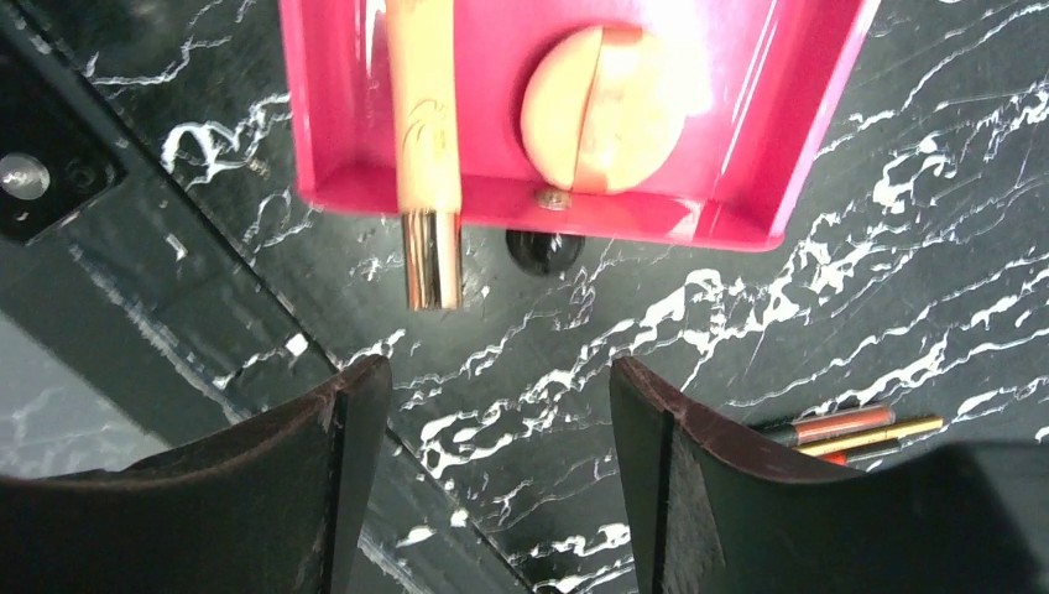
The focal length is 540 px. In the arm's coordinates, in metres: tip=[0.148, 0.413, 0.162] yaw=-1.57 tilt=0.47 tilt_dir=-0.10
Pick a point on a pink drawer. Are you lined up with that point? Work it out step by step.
Pink drawer: pixel (744, 149)
Where the gripper would land: (491, 228)
Offset right in the picture ≈ 0.098 m
Offset up in the picture ≈ 0.049 m
Picture right, in the arm's axes = (cos(yaw), sin(yaw)) = (cos(-1.57), sin(-1.57)) = (0.001, -1.000)
Picture up, in the arm's axes = (-sin(yaw), cos(yaw)) = (1.000, 0.001)
Move = offset right · picture right + offset up · picture up = 0.098 · (0.001, -1.000) + 0.049 · (1.000, 0.001) = (0.049, -0.098) m
New position = tip + move = (0.148, 0.413) + (0.049, -0.098) = (0.197, 0.315) m
Distance to move = √(0.049² + (-0.098)²) = 0.110 m
Lined up (within 0.02 m)? 0.110 ≥ 0.02, so no
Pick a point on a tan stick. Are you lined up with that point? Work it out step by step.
Tan stick: pixel (426, 137)
Where the gripper would land: (491, 228)
Offset right in the picture ≈ -0.018 m
Offset up in the picture ≈ 0.058 m
Picture right, in the arm's axes = (cos(yaw), sin(yaw)) = (cos(-1.57), sin(-1.57)) = (0.001, -1.000)
Picture up, in the arm's axes = (-sin(yaw), cos(yaw)) = (1.000, 0.001)
Move = offset right · picture right + offset up · picture up = -0.018 · (0.001, -1.000) + 0.058 · (1.000, 0.001) = (0.058, 0.018) m
New position = tip + move = (0.148, 0.413) + (0.058, 0.018) = (0.206, 0.431) m
Distance to move = √(0.058² + 0.018²) = 0.061 m
Lined up (within 0.02 m)? 0.061 ≥ 0.02, so no
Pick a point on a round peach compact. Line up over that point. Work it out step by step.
Round peach compact: pixel (600, 110)
Where the gripper would land: (491, 228)
Offset right in the picture ≈ 0.038 m
Offset up in the picture ≈ 0.063 m
Picture right, in the arm's axes = (cos(yaw), sin(yaw)) = (cos(-1.57), sin(-1.57)) = (0.001, -1.000)
Picture up, in the arm's axes = (-sin(yaw), cos(yaw)) = (1.000, 0.001)
Move = offset right · picture right + offset up · picture up = 0.038 · (0.001, -1.000) + 0.063 · (1.000, 0.001) = (0.063, -0.038) m
New position = tip + move = (0.148, 0.413) + (0.063, -0.038) = (0.211, 0.375) m
Distance to move = √(0.063² + (-0.038)²) = 0.074 m
Lined up already (within 0.02 m)? 0.074 ≥ 0.02, so no
